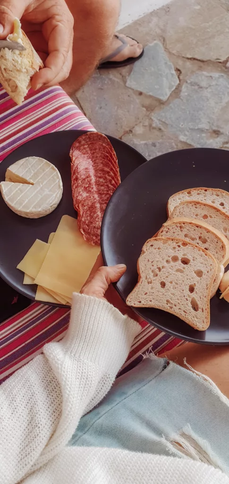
Operator: Planning a pinch grasp: is the piece of bread located at (175, 280) narrower than the 3 in finger gap?
Robot: Nope.
Operator: The sliced yellow cheese located at (67, 260): how long?
Robot: 4.2 in.
Operator: checking depth order, the flip flop sandal or the sliced yellow cheese located at (67, 260) nearer the camera?
Robot: The sliced yellow cheese is nearer.
